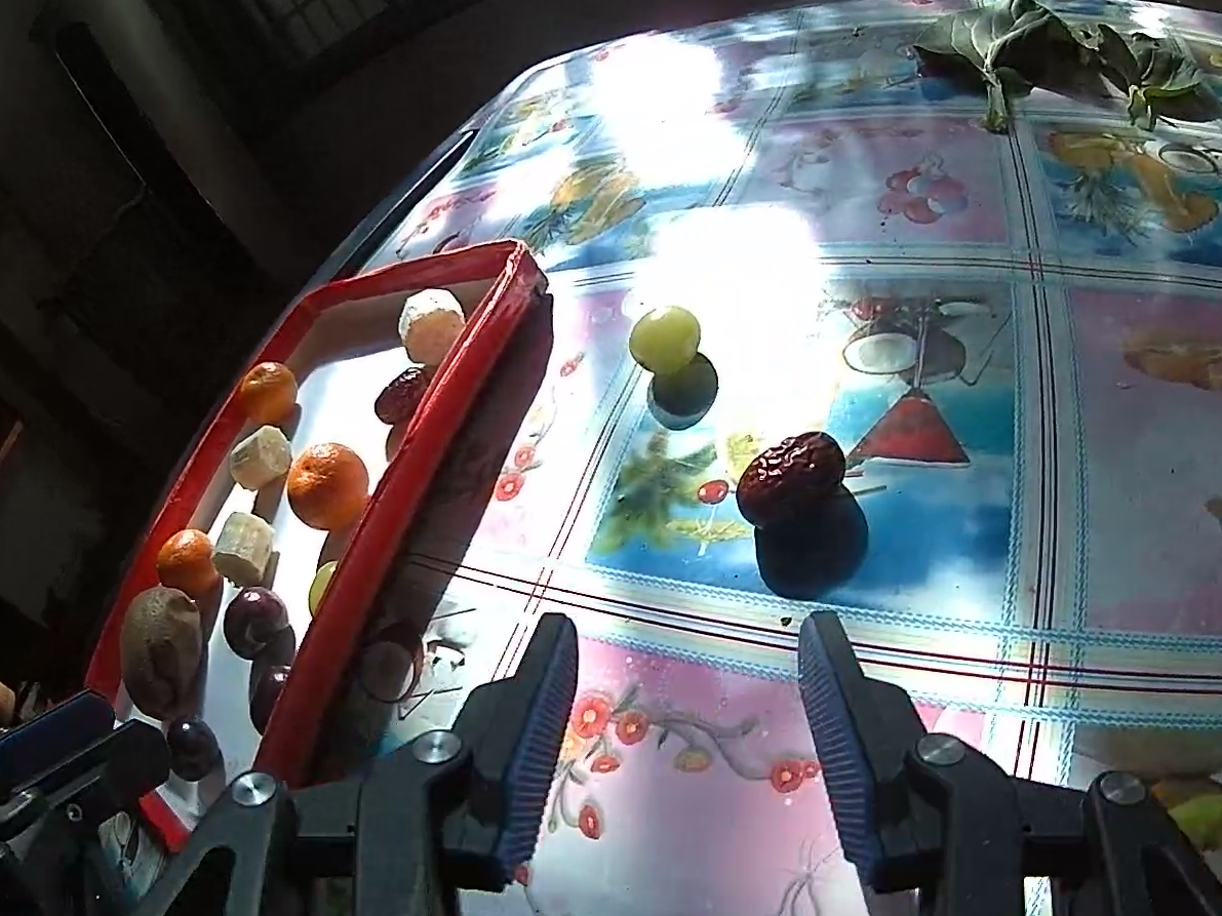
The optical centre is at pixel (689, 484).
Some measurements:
Query: Where in 3D space is the green grape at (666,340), relative to the camera? Use the camera axes x forward, y right, z down and give the answer in cm.
Result: [21.3, -0.6, -4.5]
Query: pos of the red date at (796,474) relative to cam, x forward, y right, z down, in cm
Result: [16.3, 2.9, 0.1]
